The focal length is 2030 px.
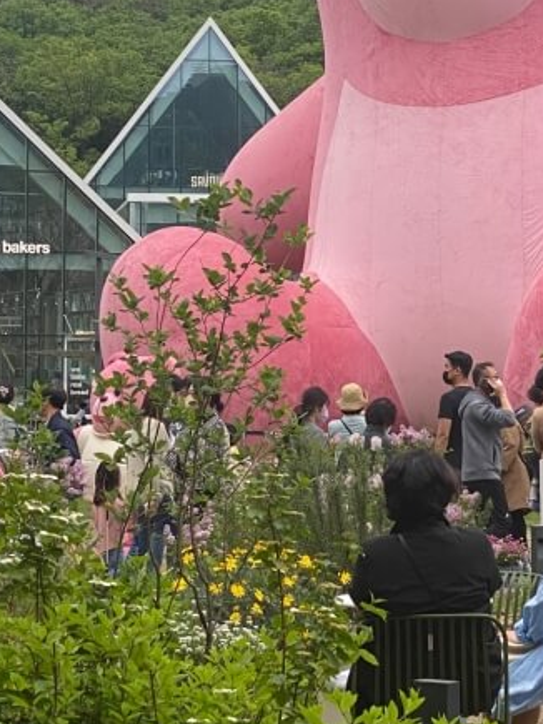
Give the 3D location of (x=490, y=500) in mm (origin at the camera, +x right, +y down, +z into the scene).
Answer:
(1254, 791, 11664)

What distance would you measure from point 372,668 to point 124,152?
106ft

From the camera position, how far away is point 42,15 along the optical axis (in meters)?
64.0

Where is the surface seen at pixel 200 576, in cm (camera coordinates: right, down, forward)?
(-21, 63, 613)

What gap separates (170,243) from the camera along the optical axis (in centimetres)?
1494

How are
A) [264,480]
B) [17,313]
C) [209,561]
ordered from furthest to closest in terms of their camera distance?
[17,313] → [209,561] → [264,480]

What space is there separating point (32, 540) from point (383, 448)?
708 cm

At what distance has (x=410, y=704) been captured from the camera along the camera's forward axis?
353 centimetres

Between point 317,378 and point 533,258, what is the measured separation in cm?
182

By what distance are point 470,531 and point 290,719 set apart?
2.48 meters

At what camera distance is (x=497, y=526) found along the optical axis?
11879 millimetres

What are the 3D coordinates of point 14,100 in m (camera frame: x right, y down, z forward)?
(-7.21, -7.33, 57.11)

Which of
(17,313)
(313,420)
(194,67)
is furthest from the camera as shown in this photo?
(194,67)

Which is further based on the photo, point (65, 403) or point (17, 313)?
point (17, 313)

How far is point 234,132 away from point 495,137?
22769mm

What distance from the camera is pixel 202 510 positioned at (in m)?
7.30

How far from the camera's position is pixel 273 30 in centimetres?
5284

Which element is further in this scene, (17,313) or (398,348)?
(17,313)

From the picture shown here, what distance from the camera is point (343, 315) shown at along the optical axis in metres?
15.3

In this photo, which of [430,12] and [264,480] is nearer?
[264,480]

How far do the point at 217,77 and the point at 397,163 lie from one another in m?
22.4

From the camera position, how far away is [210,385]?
6716mm

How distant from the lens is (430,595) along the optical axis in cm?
602
